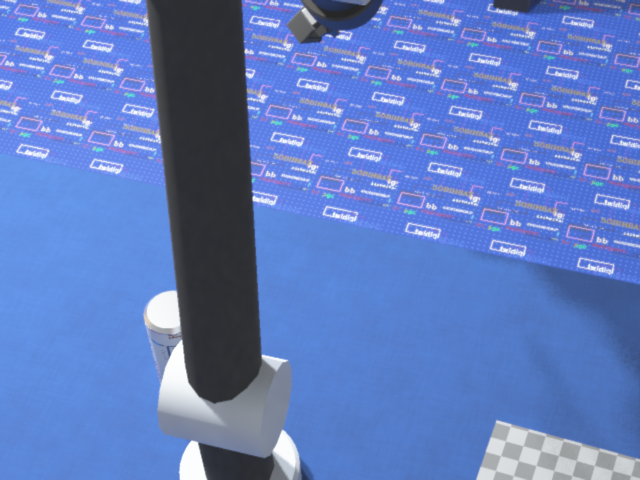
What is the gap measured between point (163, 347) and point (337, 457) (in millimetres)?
205

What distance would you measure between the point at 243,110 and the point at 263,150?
63.97 inches

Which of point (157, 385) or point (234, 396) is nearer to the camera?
point (234, 396)

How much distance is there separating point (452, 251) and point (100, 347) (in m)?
0.397

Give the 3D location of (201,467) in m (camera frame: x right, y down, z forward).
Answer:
(-0.114, 0.219, 1.359)

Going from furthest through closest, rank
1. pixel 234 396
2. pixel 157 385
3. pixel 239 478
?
pixel 157 385 > pixel 239 478 > pixel 234 396

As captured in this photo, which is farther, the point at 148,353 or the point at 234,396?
the point at 148,353

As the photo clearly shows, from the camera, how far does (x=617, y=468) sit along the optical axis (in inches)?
53.91

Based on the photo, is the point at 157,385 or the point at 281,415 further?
the point at 157,385

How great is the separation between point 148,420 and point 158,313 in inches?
5.54

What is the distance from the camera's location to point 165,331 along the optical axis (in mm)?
1346

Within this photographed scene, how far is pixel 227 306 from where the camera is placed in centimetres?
115.2

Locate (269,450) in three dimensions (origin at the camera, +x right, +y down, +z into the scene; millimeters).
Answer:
(-45, 188, 1263)

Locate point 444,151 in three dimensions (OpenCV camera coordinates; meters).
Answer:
(0.233, -0.165, 2.642)

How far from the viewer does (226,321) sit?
1.162 m

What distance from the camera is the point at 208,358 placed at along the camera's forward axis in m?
1.191

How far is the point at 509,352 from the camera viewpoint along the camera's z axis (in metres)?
1.467

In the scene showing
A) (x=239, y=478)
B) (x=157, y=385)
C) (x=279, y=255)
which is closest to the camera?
(x=239, y=478)

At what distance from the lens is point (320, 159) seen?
2.647 meters

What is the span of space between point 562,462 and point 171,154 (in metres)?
0.548

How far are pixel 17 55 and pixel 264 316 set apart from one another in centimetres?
155.1

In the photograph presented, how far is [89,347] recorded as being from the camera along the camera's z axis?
150.4cm

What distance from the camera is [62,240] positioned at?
1.605 m
